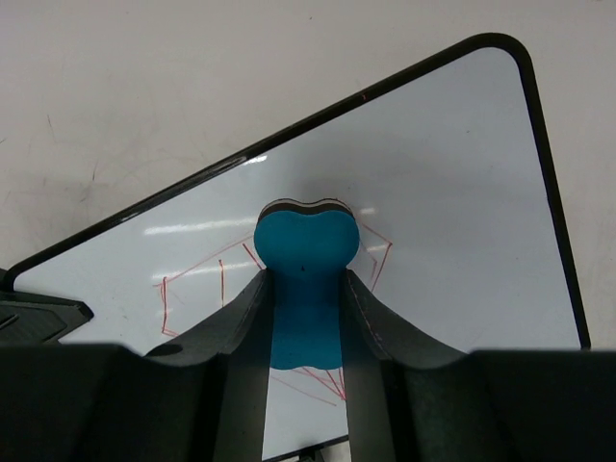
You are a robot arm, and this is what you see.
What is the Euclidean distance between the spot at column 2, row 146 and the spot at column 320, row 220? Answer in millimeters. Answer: Close to 516 mm.
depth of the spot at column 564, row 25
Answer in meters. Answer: It's 0.305 m away.
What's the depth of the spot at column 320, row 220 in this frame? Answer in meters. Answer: About 0.138 m from the camera.
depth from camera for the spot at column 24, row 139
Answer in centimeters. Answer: Somewhere near 45.4 cm.
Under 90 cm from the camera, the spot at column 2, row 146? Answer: Yes.
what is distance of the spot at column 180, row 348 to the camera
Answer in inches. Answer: 2.9 in.
